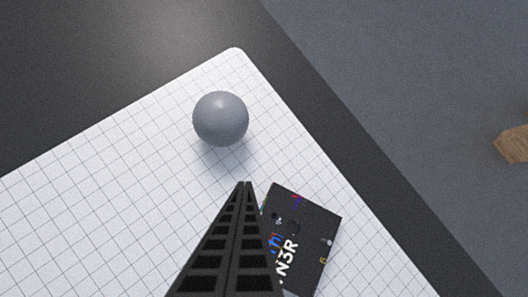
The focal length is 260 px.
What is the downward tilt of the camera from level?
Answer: 73°
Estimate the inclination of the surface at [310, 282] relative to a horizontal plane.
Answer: 0°
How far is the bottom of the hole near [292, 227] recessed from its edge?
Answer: 0.005 m
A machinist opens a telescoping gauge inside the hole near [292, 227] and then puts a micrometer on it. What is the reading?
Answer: 0.015 m
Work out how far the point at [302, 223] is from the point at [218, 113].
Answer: 0.140 m
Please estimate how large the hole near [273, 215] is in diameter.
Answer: 0.006 m
